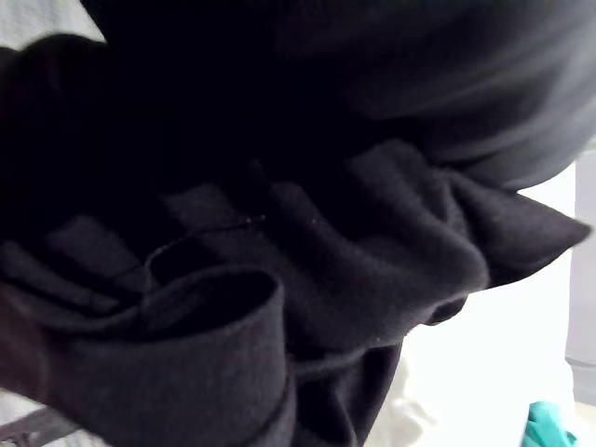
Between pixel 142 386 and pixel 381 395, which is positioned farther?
pixel 381 395

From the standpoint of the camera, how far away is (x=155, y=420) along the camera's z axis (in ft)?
0.152

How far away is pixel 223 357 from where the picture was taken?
47mm

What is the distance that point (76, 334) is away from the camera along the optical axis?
47mm

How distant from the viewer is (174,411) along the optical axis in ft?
0.152

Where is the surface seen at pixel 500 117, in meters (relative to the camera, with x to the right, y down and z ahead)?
(0.042, -0.024, 0.060)

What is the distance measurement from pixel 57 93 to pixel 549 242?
131 millimetres

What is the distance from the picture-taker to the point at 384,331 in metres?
0.062

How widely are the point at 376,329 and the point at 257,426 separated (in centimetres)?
3.0

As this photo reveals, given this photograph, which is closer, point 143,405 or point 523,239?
point 143,405

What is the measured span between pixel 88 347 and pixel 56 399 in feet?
0.047

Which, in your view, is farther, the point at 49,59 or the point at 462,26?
the point at 49,59

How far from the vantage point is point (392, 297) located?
0.060m

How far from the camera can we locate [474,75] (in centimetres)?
5.3

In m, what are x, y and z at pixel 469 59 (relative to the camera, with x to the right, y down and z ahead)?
(0.028, -0.030, 0.048)

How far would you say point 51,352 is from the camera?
48mm

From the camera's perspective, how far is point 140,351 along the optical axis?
0.045 m

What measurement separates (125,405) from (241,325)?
0.023 metres

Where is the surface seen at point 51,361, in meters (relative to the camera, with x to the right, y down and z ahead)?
(-0.044, 0.022, 0.049)
